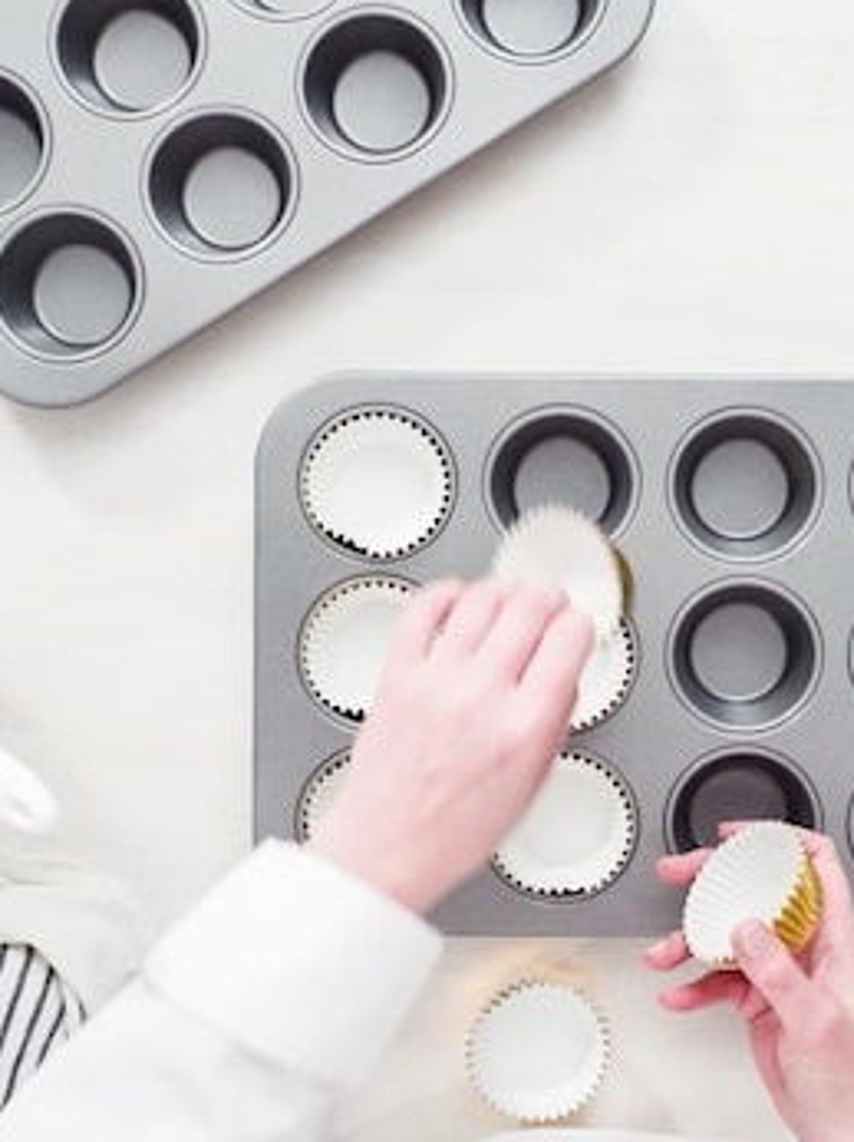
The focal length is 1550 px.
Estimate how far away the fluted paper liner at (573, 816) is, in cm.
79.7
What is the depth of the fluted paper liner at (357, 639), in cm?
79.1
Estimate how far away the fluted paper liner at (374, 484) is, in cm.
79.5
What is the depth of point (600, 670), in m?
0.779
